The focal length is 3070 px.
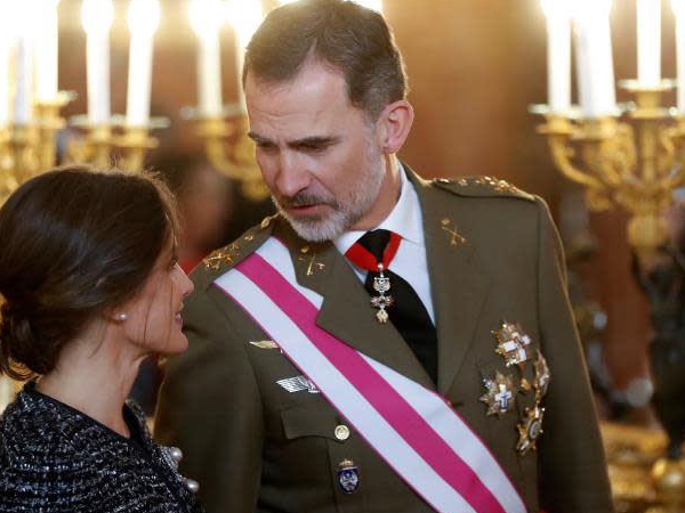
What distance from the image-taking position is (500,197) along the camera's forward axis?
14.5ft

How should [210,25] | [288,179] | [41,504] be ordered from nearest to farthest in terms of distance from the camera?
[41,504] < [288,179] < [210,25]

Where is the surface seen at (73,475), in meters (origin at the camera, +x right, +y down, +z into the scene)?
(-0.29, 0.23, 3.27)

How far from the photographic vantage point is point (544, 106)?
19.9ft

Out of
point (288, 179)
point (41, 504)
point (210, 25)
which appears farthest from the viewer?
point (210, 25)

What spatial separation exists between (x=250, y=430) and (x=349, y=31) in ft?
1.78

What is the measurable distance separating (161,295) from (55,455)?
342mm

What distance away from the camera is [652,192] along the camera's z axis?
5.48 metres

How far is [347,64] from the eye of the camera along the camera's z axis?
3.99 meters

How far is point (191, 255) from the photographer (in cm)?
689

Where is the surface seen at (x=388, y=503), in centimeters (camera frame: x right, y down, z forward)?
(6, 32, 397)

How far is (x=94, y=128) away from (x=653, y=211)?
1.16 meters

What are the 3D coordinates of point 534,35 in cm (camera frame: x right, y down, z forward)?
(42, -48, 673)

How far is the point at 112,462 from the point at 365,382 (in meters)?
0.76

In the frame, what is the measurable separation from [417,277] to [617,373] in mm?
2299

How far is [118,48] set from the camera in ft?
23.1

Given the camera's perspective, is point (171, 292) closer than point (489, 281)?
Yes

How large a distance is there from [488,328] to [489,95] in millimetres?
2596

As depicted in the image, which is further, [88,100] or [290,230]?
[88,100]

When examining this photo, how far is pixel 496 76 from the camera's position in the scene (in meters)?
6.73

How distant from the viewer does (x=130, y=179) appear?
3539mm

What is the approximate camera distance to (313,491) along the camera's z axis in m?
3.99

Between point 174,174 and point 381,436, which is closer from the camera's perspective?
point 381,436
